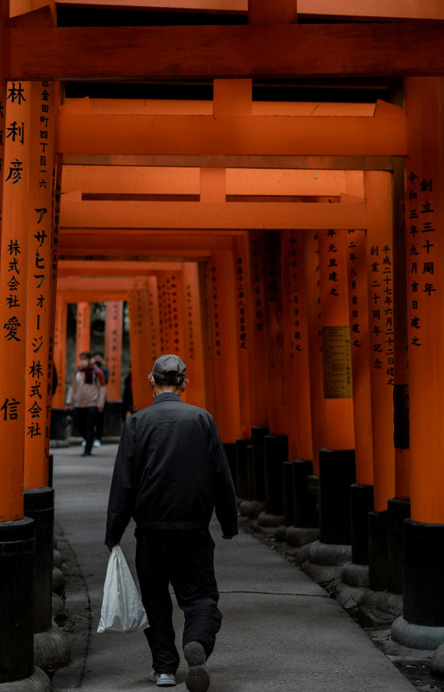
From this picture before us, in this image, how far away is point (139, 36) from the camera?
181 inches

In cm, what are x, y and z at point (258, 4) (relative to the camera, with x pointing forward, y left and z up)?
(492, -16, 151)

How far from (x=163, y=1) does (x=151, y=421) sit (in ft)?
8.78

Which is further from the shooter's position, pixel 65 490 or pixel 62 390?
pixel 62 390

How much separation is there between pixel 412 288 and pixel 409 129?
0.94m

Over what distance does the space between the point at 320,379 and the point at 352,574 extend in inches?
83.1

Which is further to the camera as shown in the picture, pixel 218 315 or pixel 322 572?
pixel 218 315

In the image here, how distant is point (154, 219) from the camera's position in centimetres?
881

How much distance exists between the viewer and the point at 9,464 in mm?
5173

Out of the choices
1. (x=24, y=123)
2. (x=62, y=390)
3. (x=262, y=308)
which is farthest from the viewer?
(x=62, y=390)

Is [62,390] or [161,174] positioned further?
[62,390]

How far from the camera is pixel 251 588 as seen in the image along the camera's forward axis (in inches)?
315

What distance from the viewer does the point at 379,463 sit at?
7.63 metres

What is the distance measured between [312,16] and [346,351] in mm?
3283

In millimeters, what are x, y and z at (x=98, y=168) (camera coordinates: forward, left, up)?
(8819, 990, 1421)

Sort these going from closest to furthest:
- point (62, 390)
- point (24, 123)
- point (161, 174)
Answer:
point (24, 123) < point (161, 174) < point (62, 390)

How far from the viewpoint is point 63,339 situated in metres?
27.1

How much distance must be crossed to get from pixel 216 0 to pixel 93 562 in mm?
4919

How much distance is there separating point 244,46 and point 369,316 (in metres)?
3.63

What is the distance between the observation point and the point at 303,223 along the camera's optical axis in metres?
8.53

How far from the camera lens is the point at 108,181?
871 cm

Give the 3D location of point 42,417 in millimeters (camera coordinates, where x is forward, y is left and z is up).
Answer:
(6348, 1047, -419)

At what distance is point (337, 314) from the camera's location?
918cm
